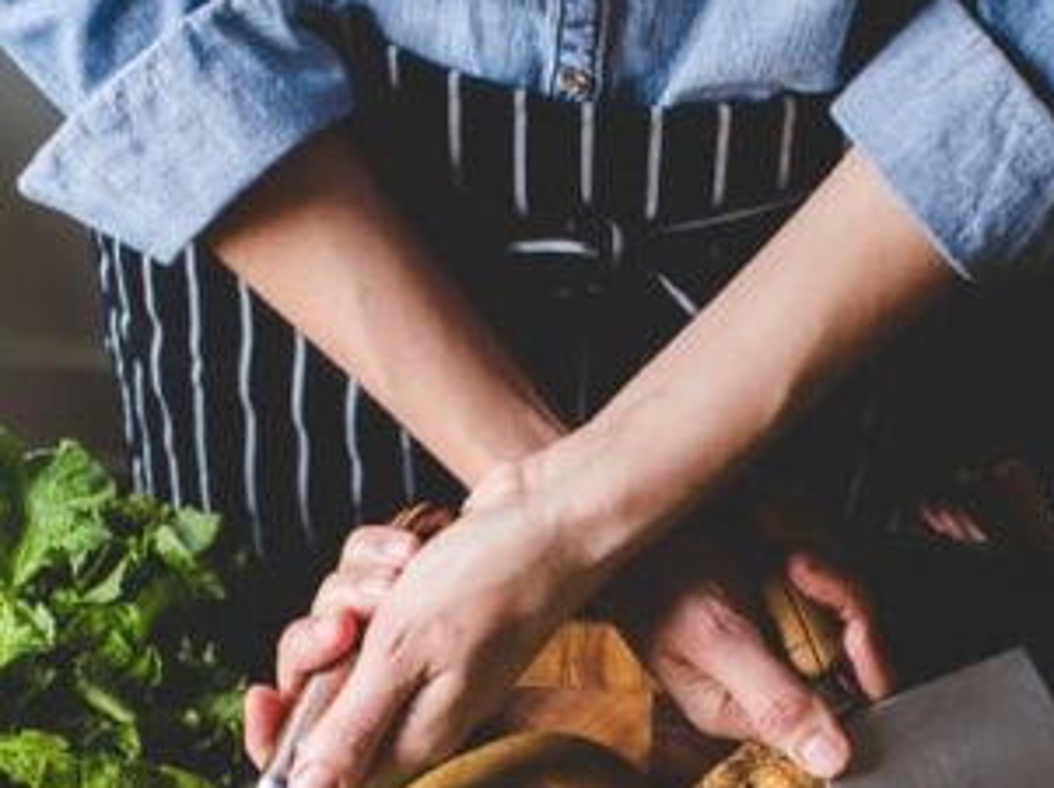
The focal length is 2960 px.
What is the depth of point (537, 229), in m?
1.284
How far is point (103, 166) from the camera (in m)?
1.169
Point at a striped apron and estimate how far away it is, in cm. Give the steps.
Pixel: (523, 257)
Edge pixels: (124, 425), (838, 152)
Apparent size = √((838 - 124)² + (425 - 152)²) = 764 px
Real size ≈ 33.7 cm
Depth = focal length · real size / apparent size = 2960 · 33.7 / 764 = 130.6 cm
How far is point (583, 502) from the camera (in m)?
1.172
